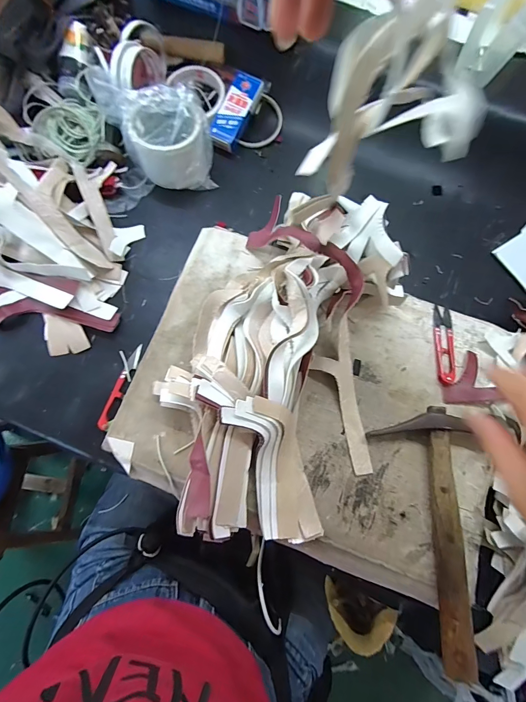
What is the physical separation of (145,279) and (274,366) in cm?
22.1

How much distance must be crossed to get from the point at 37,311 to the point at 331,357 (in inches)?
14.22

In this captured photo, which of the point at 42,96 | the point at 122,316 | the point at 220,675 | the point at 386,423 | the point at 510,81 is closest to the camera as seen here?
the point at 220,675

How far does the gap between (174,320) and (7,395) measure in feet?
0.68

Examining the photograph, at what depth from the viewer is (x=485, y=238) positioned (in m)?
0.48

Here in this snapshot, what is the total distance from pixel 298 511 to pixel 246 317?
0.21 meters

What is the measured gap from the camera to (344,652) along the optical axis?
898 millimetres

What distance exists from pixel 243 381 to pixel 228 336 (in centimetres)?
5.8

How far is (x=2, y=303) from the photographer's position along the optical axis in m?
0.40

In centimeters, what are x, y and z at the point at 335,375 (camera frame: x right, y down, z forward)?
(7.9, 2.7, 36.5)

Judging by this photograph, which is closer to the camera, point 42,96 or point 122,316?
point 122,316

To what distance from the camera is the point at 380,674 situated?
88.7 cm

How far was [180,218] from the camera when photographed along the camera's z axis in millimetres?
460

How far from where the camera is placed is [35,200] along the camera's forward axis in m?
0.39

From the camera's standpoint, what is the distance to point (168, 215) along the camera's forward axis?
460 millimetres

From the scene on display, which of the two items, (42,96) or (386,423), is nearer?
(386,423)

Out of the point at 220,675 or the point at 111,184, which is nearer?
the point at 220,675

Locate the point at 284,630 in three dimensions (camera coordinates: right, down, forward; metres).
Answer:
(0.027, 0.338, 0.401)

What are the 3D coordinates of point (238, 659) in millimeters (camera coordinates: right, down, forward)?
(-24, 297, 318)

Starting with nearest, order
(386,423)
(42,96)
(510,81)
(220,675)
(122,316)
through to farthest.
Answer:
(220,675), (386,423), (122,316), (42,96), (510,81)

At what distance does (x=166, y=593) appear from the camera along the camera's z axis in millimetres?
369

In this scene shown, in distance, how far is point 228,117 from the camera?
1.565ft

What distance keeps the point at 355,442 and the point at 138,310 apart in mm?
302
